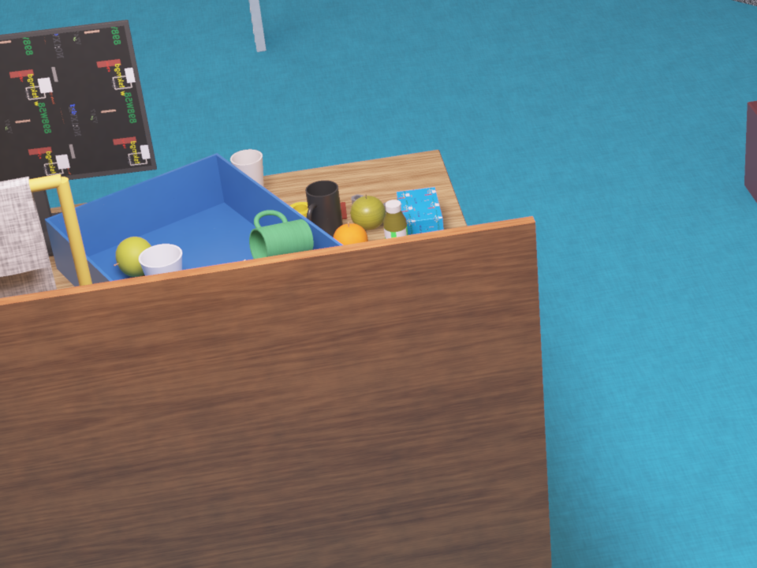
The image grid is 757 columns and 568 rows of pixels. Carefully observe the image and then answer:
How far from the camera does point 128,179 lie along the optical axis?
4.862 metres

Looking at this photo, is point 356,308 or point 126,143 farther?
point 126,143

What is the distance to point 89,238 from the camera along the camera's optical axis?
3262 mm

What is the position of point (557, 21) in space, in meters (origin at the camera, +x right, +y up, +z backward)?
(0.628, 0.918, -5.534)

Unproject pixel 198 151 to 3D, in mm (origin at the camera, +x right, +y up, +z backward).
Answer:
(-567, 416, -4971)

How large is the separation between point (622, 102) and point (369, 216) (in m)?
1.972

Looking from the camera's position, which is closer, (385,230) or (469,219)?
(385,230)

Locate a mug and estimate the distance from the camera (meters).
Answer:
(324,205), 3.204 meters

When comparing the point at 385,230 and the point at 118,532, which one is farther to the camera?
the point at 385,230

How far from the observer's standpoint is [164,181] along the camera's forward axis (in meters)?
3.307

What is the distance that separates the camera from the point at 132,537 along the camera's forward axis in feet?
8.889

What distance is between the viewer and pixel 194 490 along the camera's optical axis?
8.770ft

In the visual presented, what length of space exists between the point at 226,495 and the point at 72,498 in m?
0.258

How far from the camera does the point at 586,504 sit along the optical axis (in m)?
3.426

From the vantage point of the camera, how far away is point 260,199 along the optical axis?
3.239 meters

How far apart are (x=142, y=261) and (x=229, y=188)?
335 millimetres

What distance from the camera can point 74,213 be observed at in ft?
8.949

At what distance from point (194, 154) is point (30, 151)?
171.8 centimetres
